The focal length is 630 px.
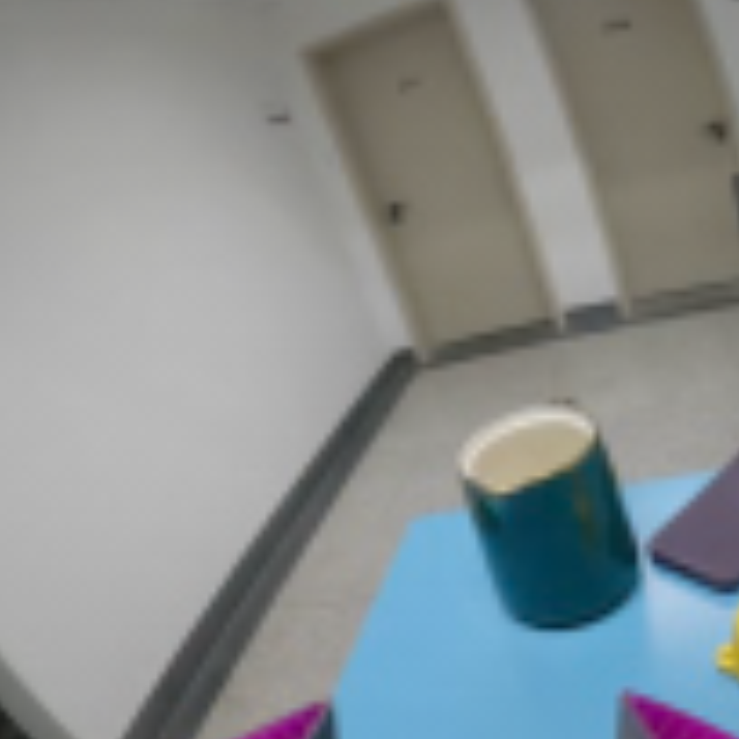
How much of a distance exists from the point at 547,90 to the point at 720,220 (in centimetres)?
116.9

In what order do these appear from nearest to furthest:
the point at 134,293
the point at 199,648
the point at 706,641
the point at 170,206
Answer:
the point at 706,641, the point at 199,648, the point at 134,293, the point at 170,206

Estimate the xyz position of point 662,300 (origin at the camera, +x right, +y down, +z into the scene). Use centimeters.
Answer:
(158.3, -41.8, 321.0)

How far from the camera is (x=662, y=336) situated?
9.464 feet

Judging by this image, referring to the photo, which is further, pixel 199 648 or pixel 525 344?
pixel 525 344

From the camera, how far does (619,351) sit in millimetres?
2928

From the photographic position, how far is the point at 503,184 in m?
3.388

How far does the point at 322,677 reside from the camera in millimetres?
1626

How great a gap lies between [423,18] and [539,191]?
121.0 centimetres

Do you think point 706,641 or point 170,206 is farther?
point 170,206

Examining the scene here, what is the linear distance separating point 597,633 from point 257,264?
2.601m

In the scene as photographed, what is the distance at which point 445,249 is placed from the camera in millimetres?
3632

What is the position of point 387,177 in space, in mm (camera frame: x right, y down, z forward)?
(80, -1122, 3582)

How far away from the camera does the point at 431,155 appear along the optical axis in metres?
3.455

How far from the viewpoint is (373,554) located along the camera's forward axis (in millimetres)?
2128

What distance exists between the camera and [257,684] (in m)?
1.700

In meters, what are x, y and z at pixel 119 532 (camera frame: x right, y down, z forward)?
(-0.756, 0.454, 1.740)

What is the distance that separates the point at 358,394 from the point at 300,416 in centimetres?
61.1

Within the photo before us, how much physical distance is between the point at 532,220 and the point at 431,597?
10.241 feet

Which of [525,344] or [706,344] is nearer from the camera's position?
[706,344]

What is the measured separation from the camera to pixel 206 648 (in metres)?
1.838

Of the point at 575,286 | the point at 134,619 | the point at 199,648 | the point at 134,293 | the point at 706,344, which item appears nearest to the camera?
the point at 134,619

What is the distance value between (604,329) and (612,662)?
10.392ft
